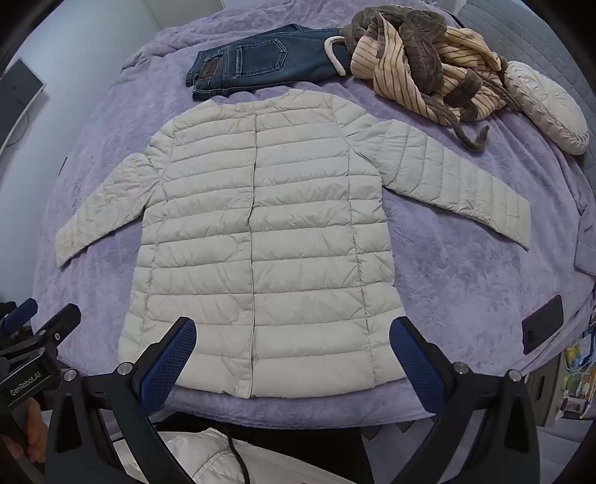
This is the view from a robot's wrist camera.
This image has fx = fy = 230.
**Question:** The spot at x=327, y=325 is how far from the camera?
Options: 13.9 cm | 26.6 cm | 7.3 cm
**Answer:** 26.6 cm

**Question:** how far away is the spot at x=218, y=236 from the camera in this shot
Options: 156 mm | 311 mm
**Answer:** 311 mm

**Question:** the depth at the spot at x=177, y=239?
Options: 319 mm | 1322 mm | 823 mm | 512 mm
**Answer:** 319 mm

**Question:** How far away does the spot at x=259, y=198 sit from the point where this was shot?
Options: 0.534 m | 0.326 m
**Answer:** 0.326 m

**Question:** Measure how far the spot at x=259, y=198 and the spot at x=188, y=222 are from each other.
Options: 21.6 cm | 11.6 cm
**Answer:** 11.6 cm

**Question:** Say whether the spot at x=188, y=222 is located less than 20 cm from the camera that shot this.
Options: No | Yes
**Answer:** No

